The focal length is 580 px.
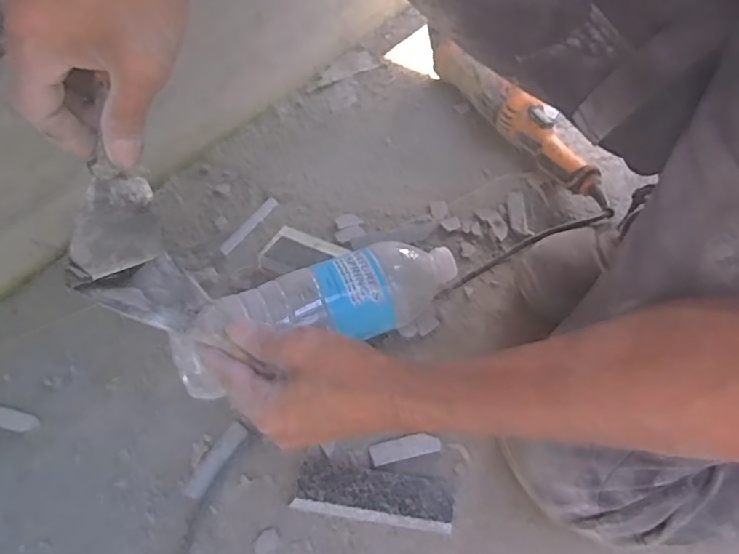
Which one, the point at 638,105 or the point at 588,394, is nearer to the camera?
the point at 588,394

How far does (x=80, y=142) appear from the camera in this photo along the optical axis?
0.35 meters

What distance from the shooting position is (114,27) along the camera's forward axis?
0.976 ft

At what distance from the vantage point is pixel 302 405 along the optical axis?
1.175ft

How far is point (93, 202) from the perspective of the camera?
1.181ft

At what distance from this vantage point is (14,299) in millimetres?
579

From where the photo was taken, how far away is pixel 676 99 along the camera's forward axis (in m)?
0.41

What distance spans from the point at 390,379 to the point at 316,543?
0.16m

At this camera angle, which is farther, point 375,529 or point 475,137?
point 475,137

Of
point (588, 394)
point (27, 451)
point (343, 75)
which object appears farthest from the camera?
point (343, 75)

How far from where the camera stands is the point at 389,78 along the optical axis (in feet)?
2.79

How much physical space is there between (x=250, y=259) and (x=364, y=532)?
0.30 metres

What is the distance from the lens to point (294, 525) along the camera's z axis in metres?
0.43

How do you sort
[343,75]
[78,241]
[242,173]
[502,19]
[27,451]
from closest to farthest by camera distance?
[78,241], [502,19], [27,451], [242,173], [343,75]

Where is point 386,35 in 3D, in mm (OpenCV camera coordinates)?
(28, -389, 931)

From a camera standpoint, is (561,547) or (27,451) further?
(27,451)

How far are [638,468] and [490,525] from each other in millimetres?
131

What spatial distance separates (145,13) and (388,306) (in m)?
0.29

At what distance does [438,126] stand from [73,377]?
507 mm

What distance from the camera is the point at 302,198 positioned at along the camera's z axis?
667 millimetres

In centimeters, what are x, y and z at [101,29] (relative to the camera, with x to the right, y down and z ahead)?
(-13.7, -12.7, 29.7)

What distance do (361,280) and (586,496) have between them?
0.23 metres

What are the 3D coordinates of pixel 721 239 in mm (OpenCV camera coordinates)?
(215, -23, 349)
